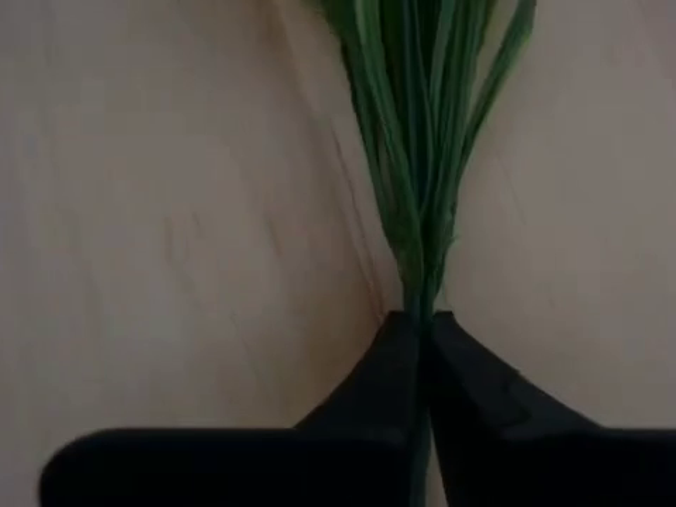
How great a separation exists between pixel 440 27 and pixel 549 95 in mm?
34

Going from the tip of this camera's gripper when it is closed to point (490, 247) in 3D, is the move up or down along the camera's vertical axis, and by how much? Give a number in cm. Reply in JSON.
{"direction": "up", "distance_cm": 2.1}

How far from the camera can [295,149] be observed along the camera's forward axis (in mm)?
116

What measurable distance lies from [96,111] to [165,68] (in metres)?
0.020

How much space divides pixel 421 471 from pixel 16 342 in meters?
0.101

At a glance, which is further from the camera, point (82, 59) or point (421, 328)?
point (82, 59)

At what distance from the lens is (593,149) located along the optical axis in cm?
11.1

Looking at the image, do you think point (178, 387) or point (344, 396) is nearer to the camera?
point (344, 396)

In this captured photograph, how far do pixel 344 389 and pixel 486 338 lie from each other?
5.4 centimetres

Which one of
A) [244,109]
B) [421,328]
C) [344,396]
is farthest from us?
[244,109]

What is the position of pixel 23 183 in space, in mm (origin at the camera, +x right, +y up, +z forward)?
(-77, 17, 120)

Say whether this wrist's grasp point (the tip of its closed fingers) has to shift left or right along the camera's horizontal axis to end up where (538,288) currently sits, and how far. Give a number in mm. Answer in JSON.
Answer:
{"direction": "right", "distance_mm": 29}

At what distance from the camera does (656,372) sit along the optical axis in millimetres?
105

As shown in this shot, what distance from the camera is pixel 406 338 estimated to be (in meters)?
0.089

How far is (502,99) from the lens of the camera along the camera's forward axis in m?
0.113

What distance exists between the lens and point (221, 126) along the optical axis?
0.117 meters

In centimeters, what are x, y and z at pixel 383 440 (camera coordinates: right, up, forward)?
(0.4, -1.4, 3.4)

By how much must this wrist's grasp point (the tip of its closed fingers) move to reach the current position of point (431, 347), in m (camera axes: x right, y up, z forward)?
(-0.002, 0.001, -0.021)

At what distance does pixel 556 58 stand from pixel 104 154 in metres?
0.117

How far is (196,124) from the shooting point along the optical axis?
0.387 feet

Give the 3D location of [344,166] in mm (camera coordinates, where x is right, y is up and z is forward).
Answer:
(2, 22, 115)

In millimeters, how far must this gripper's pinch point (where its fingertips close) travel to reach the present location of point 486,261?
24

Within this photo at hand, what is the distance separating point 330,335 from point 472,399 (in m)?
0.051

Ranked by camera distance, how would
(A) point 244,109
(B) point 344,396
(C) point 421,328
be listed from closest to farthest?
(B) point 344,396
(C) point 421,328
(A) point 244,109

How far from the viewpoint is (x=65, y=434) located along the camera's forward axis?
114mm

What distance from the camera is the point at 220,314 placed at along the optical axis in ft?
0.372

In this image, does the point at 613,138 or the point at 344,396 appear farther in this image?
the point at 613,138
